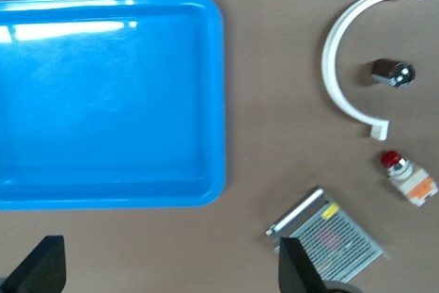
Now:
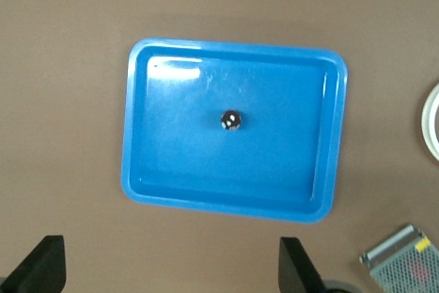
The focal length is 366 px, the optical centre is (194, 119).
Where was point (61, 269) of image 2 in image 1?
on the gripper
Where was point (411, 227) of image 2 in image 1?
[320, 190]
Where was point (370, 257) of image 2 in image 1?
[278, 230]
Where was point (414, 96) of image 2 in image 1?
[310, 37]
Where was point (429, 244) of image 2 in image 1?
[336, 209]
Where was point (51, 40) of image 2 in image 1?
out of view
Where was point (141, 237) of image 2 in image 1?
[17, 245]
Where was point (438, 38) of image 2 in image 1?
out of view
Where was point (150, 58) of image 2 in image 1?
out of view
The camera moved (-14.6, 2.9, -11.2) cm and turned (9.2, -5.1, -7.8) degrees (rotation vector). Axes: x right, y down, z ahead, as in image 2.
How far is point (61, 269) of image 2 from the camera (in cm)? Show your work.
Same point in image 1: it moves with the camera, so can't triangulate
Depth by eye ≈ 14.7 cm
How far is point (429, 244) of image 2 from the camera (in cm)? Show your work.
Same point in image 1: (336, 209)
Lens distortion: small
With the camera's turn undone = (336, 209) rotated by (-9.2, 5.1, 7.8) degrees = (366, 303)
Parallax in x = 366 − 429 = -63 px
Pixels from centre = 366 − 194 = 172 px
Depth = (focal length × move right − pixels from centre × move ahead) ÷ parallax = (366 × (-14.6) − 172 × (-11.2)) ÷ (-63) = (-5343.6 − (-1926.4)) ÷ (-63) = -3417.2 ÷ (-63) = 54.2 cm
